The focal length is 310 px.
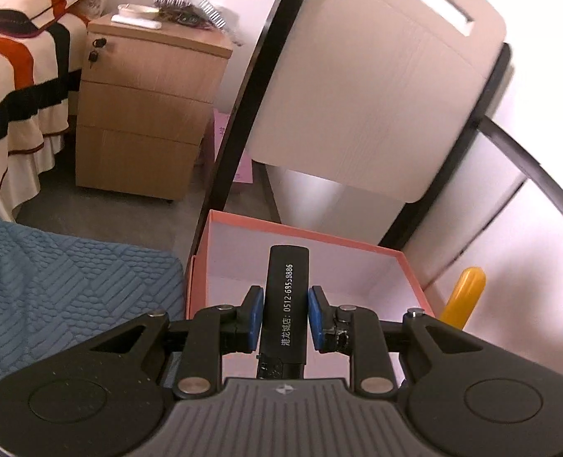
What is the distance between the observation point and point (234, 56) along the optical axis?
1.120m

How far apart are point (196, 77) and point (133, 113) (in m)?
0.216

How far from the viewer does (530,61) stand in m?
0.310

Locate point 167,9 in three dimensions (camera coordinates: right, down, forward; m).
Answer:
(-0.361, -0.679, 0.733)

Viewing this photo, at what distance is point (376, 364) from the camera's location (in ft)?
0.225

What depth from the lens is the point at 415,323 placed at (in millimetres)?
89

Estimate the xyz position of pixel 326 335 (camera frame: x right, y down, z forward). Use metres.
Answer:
(0.015, 0.035, 0.098)

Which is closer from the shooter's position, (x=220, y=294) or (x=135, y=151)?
(x=220, y=294)

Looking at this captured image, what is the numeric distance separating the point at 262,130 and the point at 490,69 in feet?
1.160

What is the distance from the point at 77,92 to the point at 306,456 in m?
1.019

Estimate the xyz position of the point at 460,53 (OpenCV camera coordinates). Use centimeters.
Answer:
(24.1, -23.4, 31.4)

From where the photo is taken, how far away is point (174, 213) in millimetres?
1071

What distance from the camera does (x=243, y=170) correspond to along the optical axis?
3.932 feet

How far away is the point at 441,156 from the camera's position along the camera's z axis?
0.417 meters

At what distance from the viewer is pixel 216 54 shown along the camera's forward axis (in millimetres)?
722

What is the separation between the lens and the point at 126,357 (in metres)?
0.066

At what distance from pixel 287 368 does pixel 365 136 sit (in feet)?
1.074

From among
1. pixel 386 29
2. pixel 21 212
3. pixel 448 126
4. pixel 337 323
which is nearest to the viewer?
pixel 337 323

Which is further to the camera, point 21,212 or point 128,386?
point 21,212

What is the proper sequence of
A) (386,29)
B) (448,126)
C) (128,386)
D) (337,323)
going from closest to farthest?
(128,386) → (337,323) → (386,29) → (448,126)

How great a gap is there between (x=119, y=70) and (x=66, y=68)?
0.175 metres

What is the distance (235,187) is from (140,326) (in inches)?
45.18

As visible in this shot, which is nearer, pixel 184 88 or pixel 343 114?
pixel 343 114
